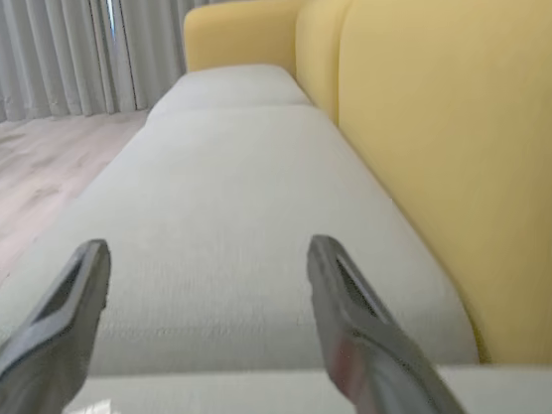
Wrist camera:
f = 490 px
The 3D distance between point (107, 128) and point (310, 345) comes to 9.1 ft.
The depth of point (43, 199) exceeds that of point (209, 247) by 4.0 ft.
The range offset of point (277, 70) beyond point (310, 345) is 5.8 ft.
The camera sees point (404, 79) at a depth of 2.7 ft.
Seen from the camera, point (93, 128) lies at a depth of 9.8 ft.
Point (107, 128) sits 9.7 ft from the camera.
